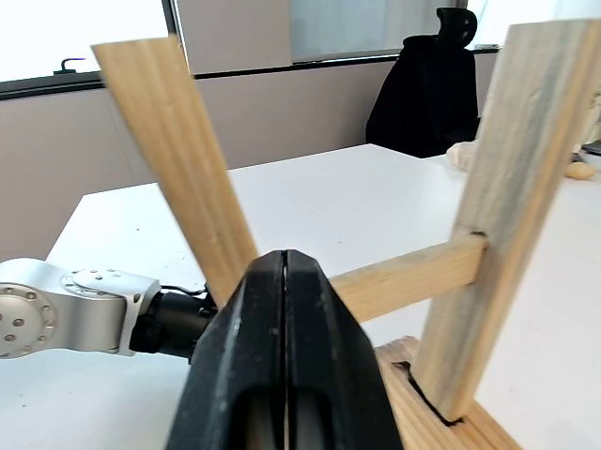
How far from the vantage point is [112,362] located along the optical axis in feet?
0.855

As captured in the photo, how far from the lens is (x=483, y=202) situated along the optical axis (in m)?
0.138

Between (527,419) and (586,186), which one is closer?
(527,419)

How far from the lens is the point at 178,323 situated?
0.219 m

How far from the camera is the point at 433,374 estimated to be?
0.607 ft

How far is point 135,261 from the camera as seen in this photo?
0.399m

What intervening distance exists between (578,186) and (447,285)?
0.586m

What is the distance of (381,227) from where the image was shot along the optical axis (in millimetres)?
435

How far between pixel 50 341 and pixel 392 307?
0.744ft

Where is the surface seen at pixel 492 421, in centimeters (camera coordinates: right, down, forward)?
(12.4, 11.3, 17.8)

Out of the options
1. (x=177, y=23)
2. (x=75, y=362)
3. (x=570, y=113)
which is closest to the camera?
(x=570, y=113)

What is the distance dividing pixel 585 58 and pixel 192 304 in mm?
255

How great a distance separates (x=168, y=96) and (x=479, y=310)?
6.67 inches

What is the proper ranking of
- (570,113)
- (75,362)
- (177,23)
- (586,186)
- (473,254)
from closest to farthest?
1. (570,113)
2. (473,254)
3. (75,362)
4. (586,186)
5. (177,23)

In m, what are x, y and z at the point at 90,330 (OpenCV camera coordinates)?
(-0.143, 0.063, 0.201)

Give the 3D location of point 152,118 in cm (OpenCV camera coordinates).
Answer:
(-4.5, -3.9, 9.1)

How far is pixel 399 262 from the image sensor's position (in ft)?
0.433

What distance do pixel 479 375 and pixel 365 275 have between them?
0.111 metres

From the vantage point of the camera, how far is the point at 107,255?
1.366ft

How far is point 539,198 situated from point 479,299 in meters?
0.056

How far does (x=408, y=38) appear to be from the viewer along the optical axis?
3.571ft

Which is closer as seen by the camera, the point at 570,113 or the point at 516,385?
the point at 570,113

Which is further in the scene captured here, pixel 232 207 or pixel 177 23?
pixel 177 23
